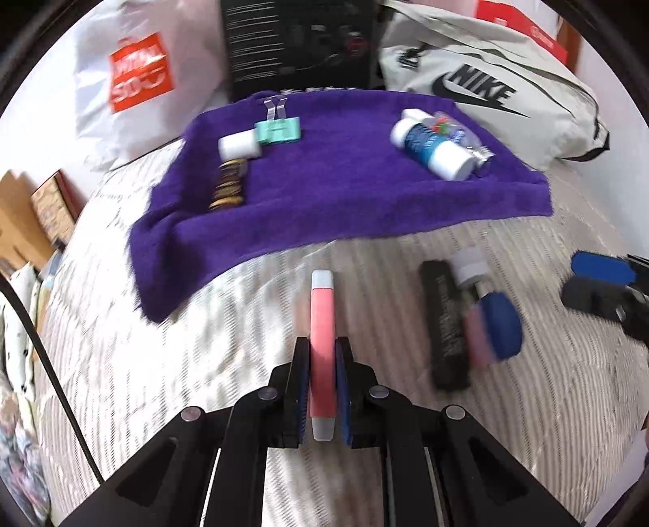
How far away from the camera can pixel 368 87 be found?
0.966 feet

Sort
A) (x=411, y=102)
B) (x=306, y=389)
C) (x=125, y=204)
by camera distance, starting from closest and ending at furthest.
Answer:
(x=306, y=389)
(x=125, y=204)
(x=411, y=102)

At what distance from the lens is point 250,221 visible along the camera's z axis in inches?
5.22

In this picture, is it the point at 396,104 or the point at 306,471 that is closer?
the point at 306,471

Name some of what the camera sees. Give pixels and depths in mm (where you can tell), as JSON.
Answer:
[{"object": "dark gold-printed tube", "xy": [228, 185], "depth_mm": 176}, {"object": "white shopping bag", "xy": [142, 77]}, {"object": "black headset box", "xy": [300, 44]}, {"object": "pink tube", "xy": [322, 324], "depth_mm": 121}, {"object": "green binder clip", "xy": [280, 129], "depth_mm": 217}, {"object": "black stick", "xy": [444, 320], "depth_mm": 123}]

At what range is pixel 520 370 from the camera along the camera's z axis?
0.113 m

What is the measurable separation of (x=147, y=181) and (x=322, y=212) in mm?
229

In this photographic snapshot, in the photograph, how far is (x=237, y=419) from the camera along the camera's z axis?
0.064 m

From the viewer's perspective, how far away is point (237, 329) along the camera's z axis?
134 mm

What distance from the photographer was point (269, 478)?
93mm

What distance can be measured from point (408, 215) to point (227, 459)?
6.21 inches

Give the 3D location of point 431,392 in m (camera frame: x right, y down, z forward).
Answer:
(0.058, 0.058, 0.113)

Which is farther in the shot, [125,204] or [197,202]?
[125,204]

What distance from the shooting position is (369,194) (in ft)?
0.446

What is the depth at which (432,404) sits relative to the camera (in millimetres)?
110

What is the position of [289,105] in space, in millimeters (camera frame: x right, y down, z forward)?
(-37, -207, 237)

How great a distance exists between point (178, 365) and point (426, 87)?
1.393 ft

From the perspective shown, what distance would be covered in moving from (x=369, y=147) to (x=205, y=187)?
6.24 inches
